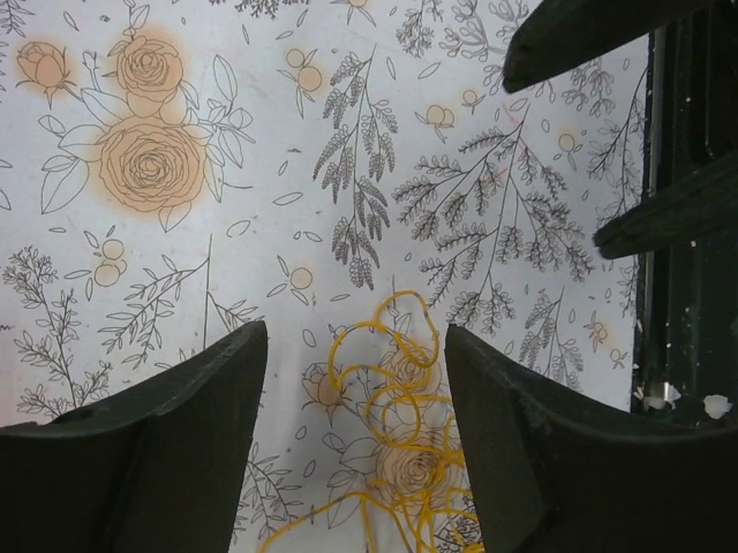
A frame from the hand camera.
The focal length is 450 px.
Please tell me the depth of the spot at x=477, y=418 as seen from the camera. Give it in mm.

109

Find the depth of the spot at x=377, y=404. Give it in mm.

197

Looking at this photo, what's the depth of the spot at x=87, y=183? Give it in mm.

179

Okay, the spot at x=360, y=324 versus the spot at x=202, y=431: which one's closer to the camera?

spot at x=202, y=431

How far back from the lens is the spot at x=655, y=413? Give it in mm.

229

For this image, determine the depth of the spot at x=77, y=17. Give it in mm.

182

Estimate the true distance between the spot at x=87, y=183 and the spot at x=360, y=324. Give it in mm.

125

